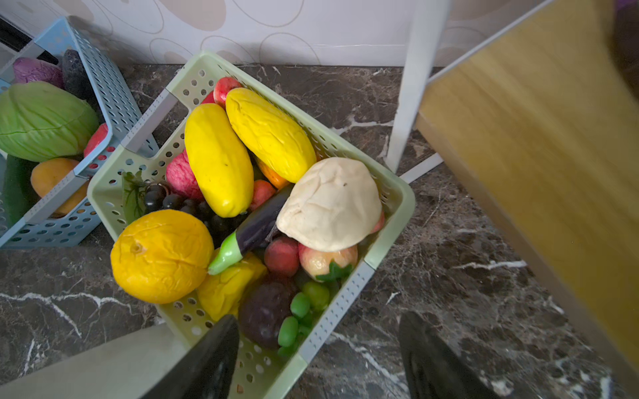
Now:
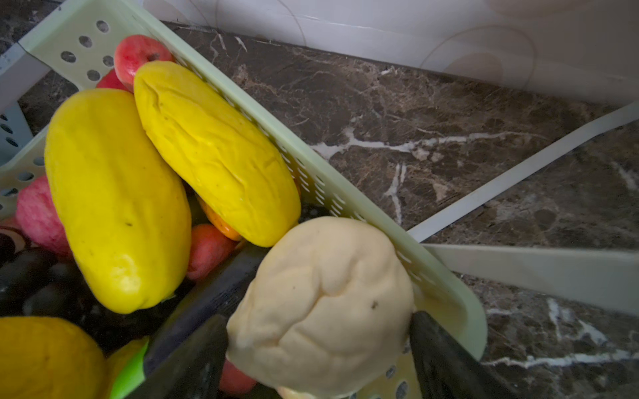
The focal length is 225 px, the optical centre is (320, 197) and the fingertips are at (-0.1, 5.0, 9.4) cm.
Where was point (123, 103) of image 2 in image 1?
[219, 110]
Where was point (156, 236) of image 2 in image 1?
[238, 172]
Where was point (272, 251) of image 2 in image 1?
[299, 180]
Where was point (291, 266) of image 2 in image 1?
[307, 176]
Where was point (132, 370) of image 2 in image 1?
[228, 245]
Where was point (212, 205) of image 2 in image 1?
[266, 160]
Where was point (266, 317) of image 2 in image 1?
[294, 202]
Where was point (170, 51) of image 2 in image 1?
[240, 81]
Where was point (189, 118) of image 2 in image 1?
[254, 113]
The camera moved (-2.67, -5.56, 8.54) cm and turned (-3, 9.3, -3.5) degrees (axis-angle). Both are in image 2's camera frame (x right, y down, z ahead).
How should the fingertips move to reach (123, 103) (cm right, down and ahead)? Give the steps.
In image 1: (219, 110)
Lens distortion: small
With the camera's turn undone = (219, 110) rotated by (3, -9.3, 3.5) degrees = (175, 79)
Disparity in x = 175 − 123 = 52 px
Pixels from centre = 175 − 320 = -145 px
Depth = (focal length × move right − pixels from centre × move ahead) / disparity = (225 × (-2.67) − (-145) × 8.54) / 52 = (-600.75 − (-1238.3)) / 52 = 637.55 / 52 = 12.3 cm
Right of the camera ≈ -10.9 cm
Down from the camera ≈ -4.9 cm
From the fingertips = (right, down, depth) − fingertips = (-10.9, -4.9, 12.3) − (-0.1, 5.0, 9.4) = (-10.8, -9.9, 2.9) cm
Between the fingers? no
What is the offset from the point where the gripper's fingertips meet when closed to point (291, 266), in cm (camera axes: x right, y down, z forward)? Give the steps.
In image 1: (307, 176)
Lens distortion: small
With the camera's turn undone = (307, 176) rotated by (3, -9.3, 3.5) degrees = (271, 161)
Disparity in y = 161 − 266 = -105 px
Pixels from centre = 161 − 197 = -36 px
Depth = (focal length × move down − pixels from centre × move ahead) / disparity = (225 × (-5.56) − (-36) × 8.54) / (-105) = (-1251 − (-307.44)) / (-105) = -943.56 / (-105) = 9.0 cm
Right of the camera ≈ -1.1 cm
Down from the camera ≈ 2.6 cm
From the fingertips = (right, down, depth) − fingertips = (-1.1, 2.6, 9.0) − (-0.1, 5.0, 9.4) = (-1.0, -2.4, -0.4) cm
Between the fingers? no
